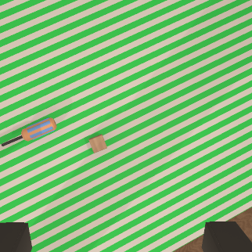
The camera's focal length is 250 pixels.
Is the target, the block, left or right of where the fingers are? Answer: Left.
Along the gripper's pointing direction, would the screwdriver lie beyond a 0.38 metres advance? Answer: Nope.
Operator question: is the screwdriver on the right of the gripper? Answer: Nope.
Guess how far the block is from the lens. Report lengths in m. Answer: 0.349 metres.
